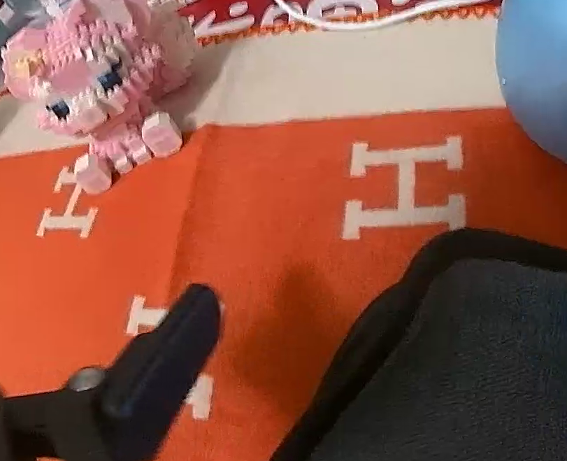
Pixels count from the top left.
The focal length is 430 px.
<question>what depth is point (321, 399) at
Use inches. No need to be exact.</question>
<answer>approximately 5 inches</answer>
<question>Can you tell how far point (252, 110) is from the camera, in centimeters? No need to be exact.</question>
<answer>approximately 20 centimeters</answer>
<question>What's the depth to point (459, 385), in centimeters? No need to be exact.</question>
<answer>approximately 11 centimeters</answer>
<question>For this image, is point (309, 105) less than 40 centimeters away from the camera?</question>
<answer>yes</answer>
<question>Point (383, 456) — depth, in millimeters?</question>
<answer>approximately 110 millimeters</answer>
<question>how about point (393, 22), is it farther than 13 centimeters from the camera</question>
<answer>yes</answer>
